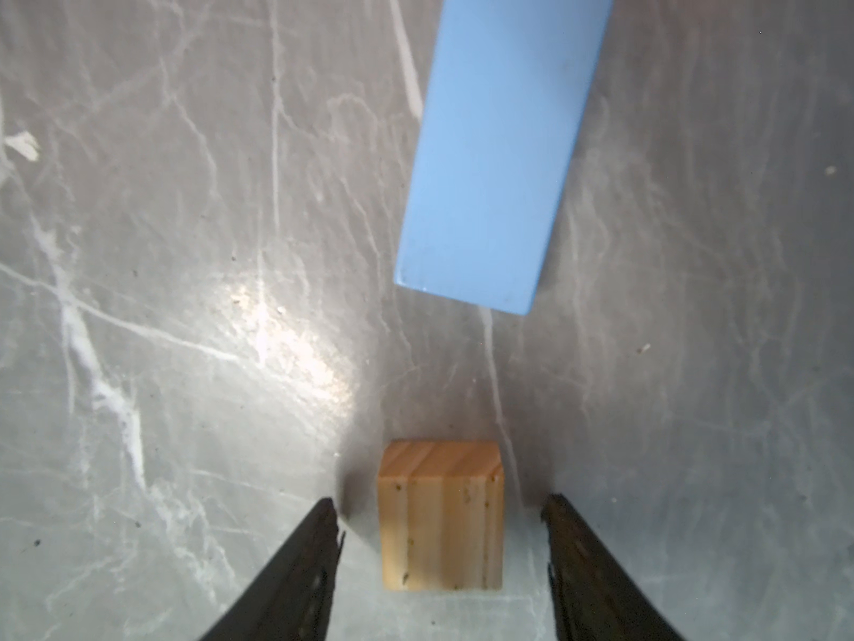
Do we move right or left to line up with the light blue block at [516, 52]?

Right

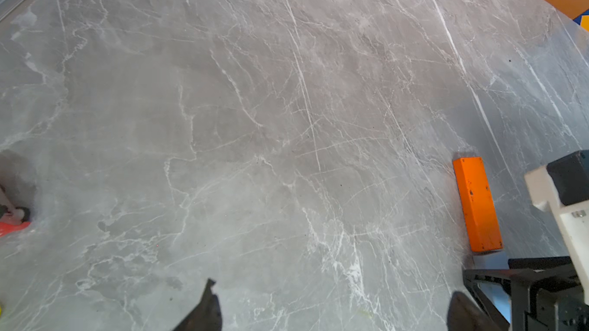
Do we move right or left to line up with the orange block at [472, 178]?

Right

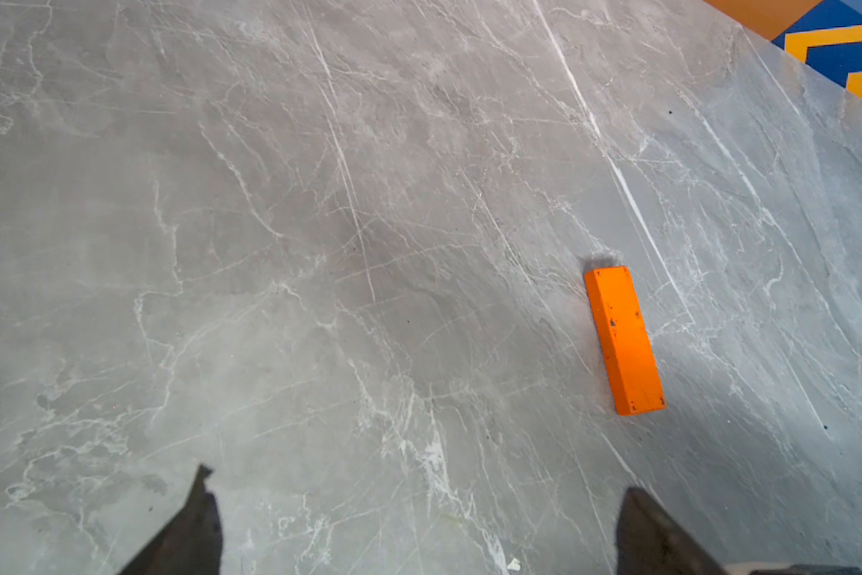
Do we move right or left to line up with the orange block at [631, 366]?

Right

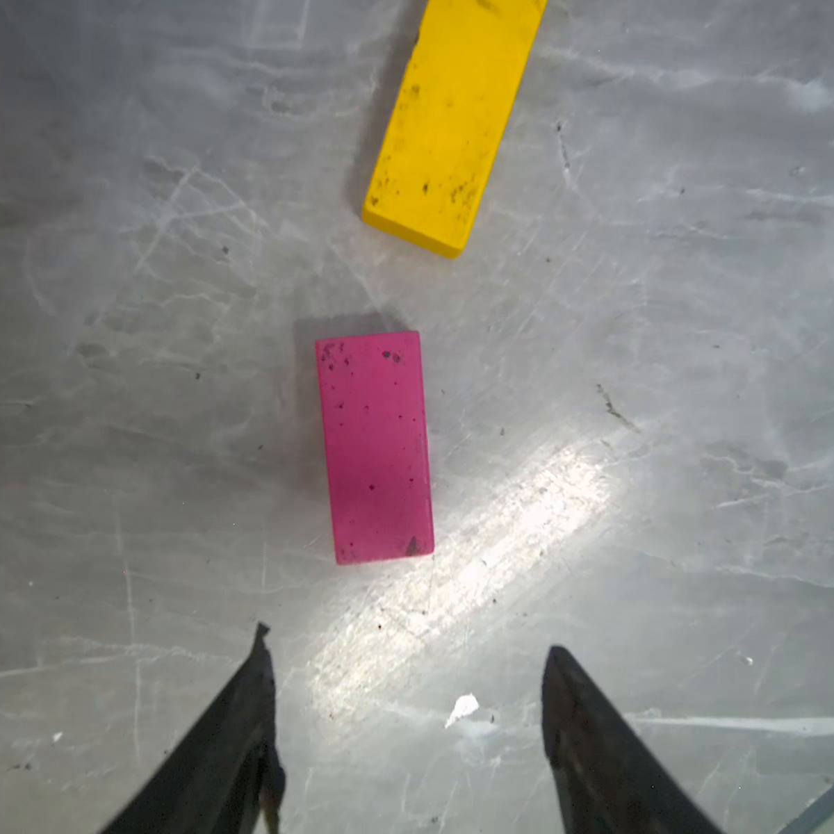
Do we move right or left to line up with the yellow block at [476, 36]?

Right

